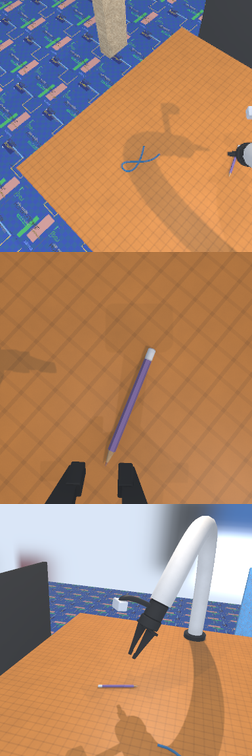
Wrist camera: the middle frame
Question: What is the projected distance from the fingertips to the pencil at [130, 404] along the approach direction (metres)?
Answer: 0.101 m.

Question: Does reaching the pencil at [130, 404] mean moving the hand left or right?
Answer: That's right.

